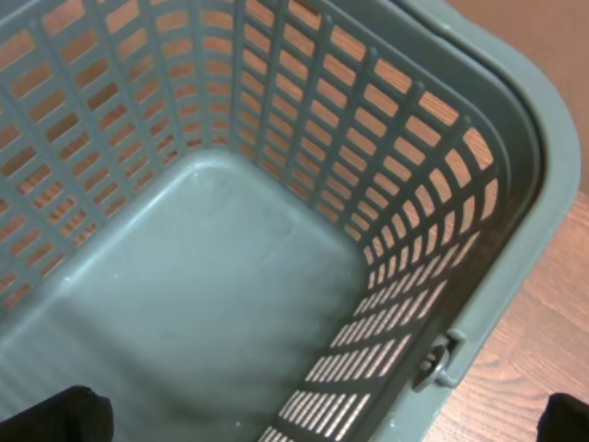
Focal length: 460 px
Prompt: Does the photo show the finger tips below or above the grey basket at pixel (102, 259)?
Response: In the photo, the finger tips are below the grey basket at pixel (102, 259).

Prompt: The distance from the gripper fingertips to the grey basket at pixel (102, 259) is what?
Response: 0.387 m in a straight line.

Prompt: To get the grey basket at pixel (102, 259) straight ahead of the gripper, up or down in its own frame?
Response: Move the gripper down.

